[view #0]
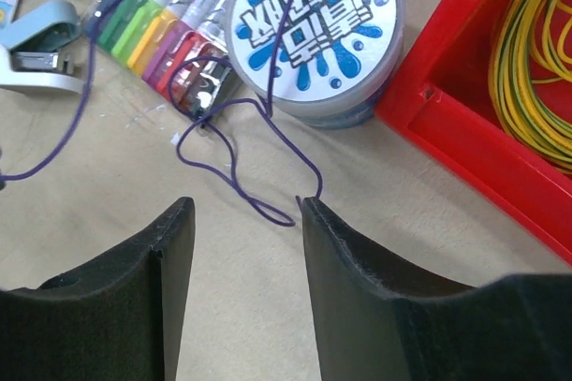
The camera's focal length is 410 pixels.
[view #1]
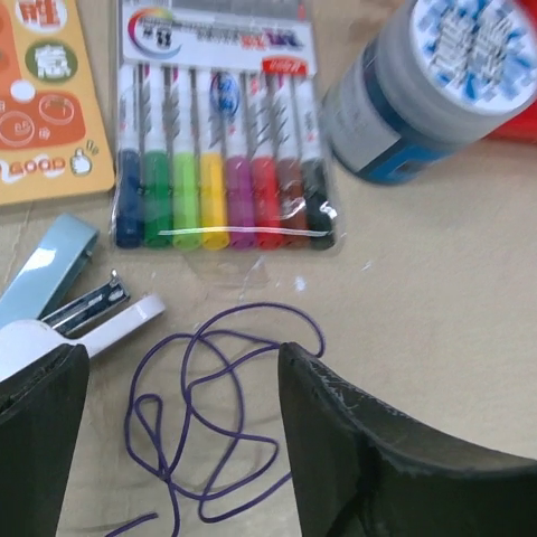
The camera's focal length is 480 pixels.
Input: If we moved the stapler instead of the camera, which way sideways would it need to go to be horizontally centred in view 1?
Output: Right
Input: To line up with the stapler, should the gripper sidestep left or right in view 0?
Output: Left
